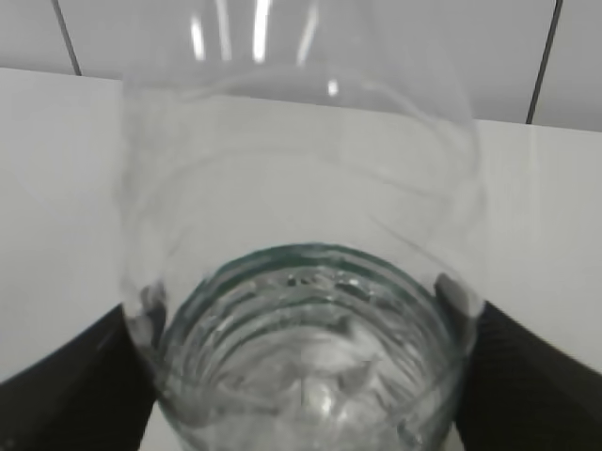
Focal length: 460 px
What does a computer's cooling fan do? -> It moves air to carry heat away from the parts inside.
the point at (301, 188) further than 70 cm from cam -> no
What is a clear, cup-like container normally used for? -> Holding drinks
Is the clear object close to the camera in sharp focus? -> No, the clear object close to the camera looks blurry.
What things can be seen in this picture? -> A clear cup-like container, dark gripper fingers, a pale surface
